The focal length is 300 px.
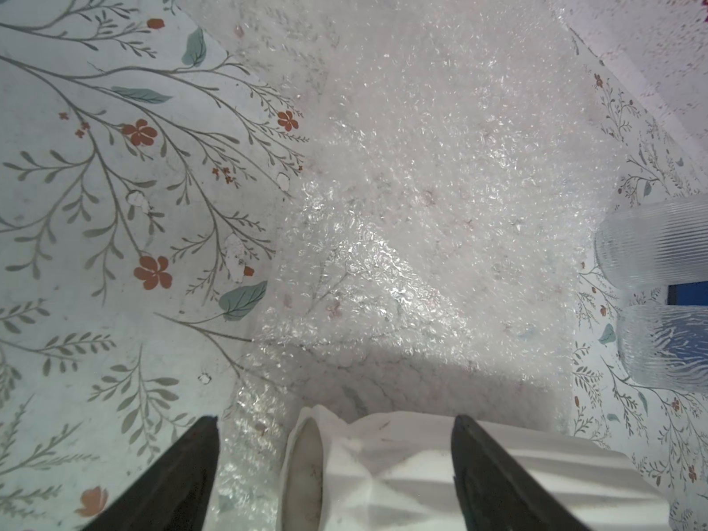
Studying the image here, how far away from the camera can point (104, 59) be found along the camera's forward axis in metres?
0.160

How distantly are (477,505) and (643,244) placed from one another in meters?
0.364

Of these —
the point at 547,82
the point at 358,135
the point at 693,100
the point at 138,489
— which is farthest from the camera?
the point at 693,100

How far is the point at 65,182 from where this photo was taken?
14.6cm

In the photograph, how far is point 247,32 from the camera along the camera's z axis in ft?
0.642

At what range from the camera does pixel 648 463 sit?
1.016 ft

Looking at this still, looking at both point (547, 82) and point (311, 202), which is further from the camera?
point (547, 82)

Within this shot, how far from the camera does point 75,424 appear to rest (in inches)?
5.36

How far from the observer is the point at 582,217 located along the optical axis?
0.318m

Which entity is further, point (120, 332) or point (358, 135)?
point (358, 135)

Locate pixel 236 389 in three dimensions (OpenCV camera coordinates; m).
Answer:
(-0.066, 0.065, 0.165)

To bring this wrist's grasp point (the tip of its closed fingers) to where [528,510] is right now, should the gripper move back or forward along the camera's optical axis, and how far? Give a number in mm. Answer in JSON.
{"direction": "back", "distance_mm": 35}

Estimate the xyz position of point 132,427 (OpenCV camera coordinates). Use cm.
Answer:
(-11.0, 7.5, 14.5)

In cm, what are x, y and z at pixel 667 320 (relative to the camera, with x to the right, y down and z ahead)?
(34.7, 5.6, 34.0)

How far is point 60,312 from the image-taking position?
0.139 metres

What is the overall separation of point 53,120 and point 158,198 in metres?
0.060

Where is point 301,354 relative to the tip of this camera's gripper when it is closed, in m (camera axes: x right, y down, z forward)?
(-0.030, 0.001, 0.086)

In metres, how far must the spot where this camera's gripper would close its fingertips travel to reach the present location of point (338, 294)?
0.107

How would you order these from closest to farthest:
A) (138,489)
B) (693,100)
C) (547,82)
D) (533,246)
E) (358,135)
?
(138,489), (358,135), (533,246), (547,82), (693,100)

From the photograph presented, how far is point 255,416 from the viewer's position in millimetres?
167

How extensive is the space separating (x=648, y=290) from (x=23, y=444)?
533 mm

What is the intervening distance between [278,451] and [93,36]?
0.242m

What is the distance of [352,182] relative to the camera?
0.697ft

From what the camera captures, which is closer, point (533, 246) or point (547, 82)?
point (533, 246)

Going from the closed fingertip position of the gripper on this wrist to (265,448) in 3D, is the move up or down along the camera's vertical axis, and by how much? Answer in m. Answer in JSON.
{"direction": "down", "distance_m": 0.047}

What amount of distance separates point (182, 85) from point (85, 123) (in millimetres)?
55

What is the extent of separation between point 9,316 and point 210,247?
0.091 m
